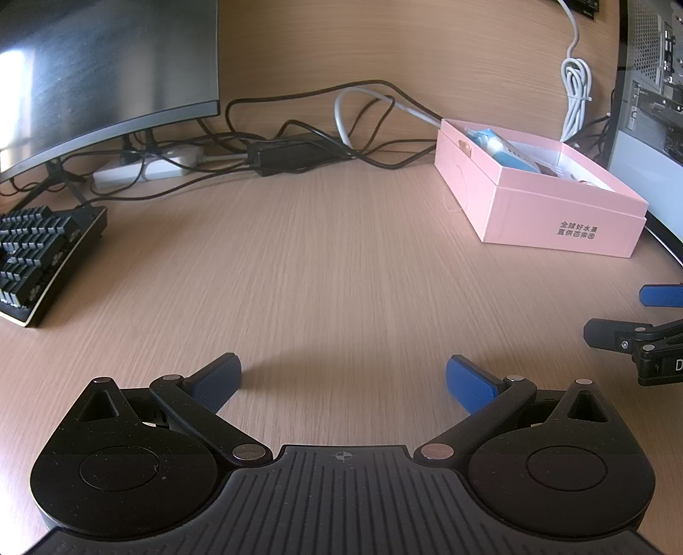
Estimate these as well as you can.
1. what depth is point x=114, y=75 at
Use millimeters. Leave out the unit.
229
2. Give the depth of point x=497, y=316 relative to the camera. Use millimeters. Leave out the unit.
186
3. How far away from the viewer does point x=568, y=322 sit in millimeters? Leave out the unit.
179
4. Check whether the distance from the camera to point x=535, y=334 exceeds 80 millimeters. Reply YES or NO.
YES
